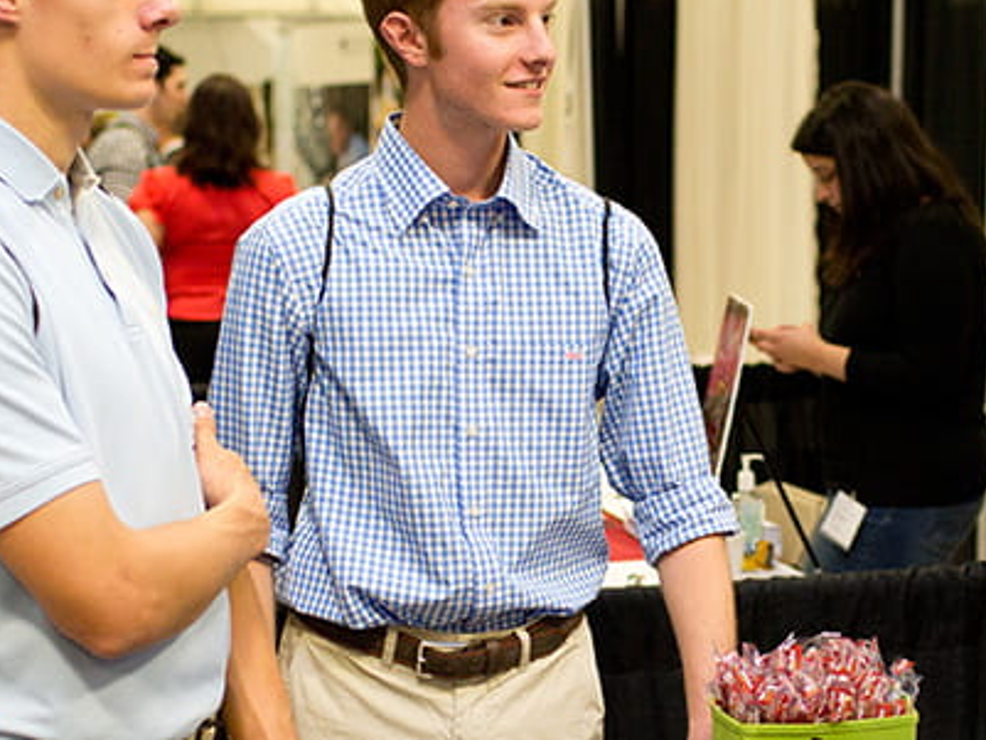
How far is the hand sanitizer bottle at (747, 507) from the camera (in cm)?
361.7
